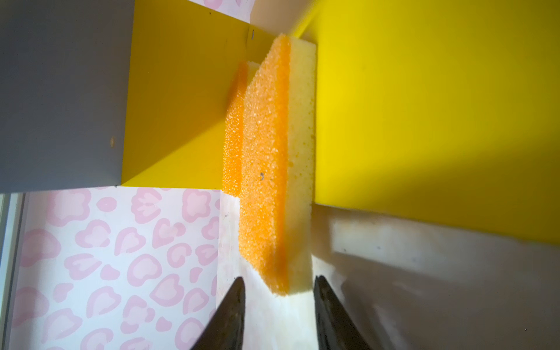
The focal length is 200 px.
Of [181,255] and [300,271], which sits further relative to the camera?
[181,255]

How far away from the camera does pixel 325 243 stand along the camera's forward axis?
10.8cm

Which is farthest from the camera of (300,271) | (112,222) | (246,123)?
(112,222)

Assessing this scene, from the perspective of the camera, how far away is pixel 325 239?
4.22 inches

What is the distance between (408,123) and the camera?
57 millimetres

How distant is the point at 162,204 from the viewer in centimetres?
51.2

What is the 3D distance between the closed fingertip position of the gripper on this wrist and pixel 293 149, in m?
0.06

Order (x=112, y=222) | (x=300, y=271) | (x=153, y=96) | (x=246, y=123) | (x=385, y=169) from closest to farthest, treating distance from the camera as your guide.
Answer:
(x=385, y=169), (x=300, y=271), (x=246, y=123), (x=153, y=96), (x=112, y=222)

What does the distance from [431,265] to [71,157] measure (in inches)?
7.07

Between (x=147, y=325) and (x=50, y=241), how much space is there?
27.4 centimetres

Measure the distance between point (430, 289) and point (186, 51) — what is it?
27.5 centimetres

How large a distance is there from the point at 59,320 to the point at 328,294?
64.1 cm

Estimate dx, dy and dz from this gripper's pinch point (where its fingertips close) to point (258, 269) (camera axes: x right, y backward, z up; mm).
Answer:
(-10, -12, 3)

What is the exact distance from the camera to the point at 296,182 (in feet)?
0.31

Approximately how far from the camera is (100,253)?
45.3 cm

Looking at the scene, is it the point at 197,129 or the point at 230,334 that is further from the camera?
the point at 197,129

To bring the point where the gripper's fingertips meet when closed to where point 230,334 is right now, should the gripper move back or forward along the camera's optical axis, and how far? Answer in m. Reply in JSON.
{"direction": "back", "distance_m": 0.027}

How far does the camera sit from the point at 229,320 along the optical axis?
0.07m

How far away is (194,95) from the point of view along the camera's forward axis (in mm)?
224

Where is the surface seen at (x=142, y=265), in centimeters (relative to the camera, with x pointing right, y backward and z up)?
(-33.5, -48.3, -20.8)

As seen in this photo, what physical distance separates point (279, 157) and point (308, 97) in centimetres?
3.3

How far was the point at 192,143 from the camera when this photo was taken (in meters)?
0.22

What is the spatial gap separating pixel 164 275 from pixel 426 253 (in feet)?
1.94

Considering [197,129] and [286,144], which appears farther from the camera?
[197,129]

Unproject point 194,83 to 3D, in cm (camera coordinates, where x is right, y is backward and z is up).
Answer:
(-9.5, -22.4, 9.8)

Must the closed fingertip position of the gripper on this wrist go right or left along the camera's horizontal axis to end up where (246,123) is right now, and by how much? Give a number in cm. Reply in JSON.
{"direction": "left", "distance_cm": 2.3}

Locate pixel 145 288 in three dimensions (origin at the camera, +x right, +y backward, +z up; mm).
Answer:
(-327, -481, -258)
